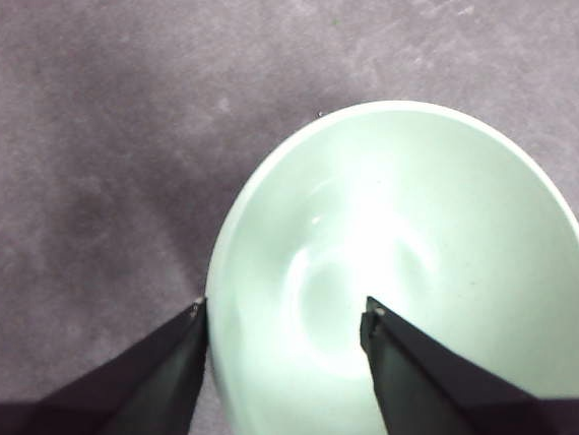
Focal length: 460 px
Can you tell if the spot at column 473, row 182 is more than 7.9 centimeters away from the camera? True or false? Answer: true
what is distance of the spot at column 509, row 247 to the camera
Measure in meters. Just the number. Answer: 0.188
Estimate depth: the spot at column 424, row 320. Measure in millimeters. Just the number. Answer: 212
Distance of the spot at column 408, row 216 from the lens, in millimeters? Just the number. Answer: 213
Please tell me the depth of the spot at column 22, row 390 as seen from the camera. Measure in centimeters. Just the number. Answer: 19.9
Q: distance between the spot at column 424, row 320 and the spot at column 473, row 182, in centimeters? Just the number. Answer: 6.8
